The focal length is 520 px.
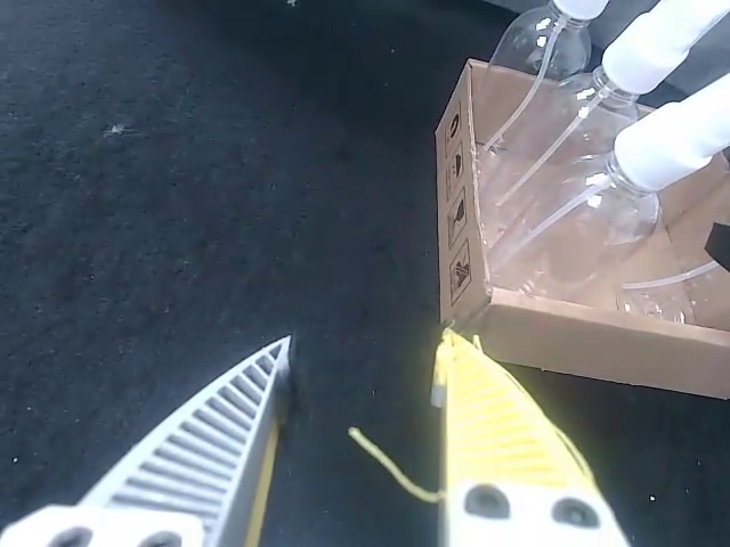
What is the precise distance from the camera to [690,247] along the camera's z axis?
297 millimetres

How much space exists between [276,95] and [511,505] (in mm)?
275

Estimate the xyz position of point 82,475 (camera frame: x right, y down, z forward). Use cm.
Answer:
(-9.2, 7.1, 17.7)

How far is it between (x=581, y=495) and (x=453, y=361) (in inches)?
1.96

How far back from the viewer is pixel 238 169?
268mm

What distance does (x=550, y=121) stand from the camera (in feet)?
0.765

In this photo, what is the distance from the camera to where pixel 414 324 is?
0.242 meters

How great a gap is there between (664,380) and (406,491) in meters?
0.138

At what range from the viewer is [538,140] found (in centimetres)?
24.5

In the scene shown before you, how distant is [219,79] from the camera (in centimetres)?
30.2

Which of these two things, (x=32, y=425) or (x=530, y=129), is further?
(x=530, y=129)

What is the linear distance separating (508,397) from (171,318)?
0.493ft

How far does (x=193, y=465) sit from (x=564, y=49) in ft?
0.778

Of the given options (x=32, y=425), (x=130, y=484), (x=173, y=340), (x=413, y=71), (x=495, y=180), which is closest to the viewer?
(x=130, y=484)

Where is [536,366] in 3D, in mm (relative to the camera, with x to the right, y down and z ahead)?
(86, 46, 244)

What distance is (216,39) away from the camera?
321 millimetres

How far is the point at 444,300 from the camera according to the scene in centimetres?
24.8

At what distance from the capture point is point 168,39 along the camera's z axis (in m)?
0.310

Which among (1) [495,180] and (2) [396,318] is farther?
(1) [495,180]

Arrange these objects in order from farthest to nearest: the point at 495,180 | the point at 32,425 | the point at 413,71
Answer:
the point at 413,71 → the point at 495,180 → the point at 32,425

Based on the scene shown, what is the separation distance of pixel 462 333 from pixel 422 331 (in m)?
0.026

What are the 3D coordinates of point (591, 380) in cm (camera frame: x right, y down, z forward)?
(11.4, 5.4, 24.9)

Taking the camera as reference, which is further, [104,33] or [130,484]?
[104,33]
